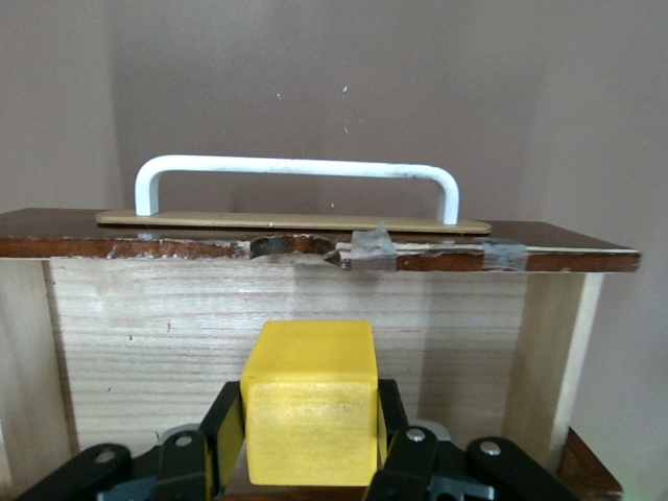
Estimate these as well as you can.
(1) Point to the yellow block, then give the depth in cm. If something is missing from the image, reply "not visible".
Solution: column 310, row 403, 14.4 centimeters
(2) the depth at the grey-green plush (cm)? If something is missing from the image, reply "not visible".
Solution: not visible
